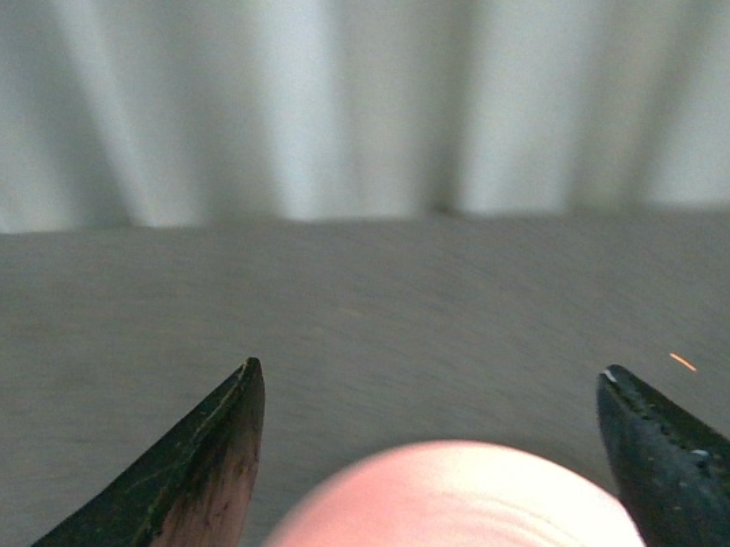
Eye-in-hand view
How much should the hand move in the plane perpendicular to the gripper's axis to point right at the plate at [452, 519]? Answer in a sentence.
=> Centering the claw on the plate at [452, 519] means moving it 4 cm right and 21 cm down.
Approach-axis distance from fingertips to the plate at [452, 519], please. Answer in a sentence.
=> In the pointing direction, the distance still to close between the jaws and the plate at [452, 519] is 12 cm.
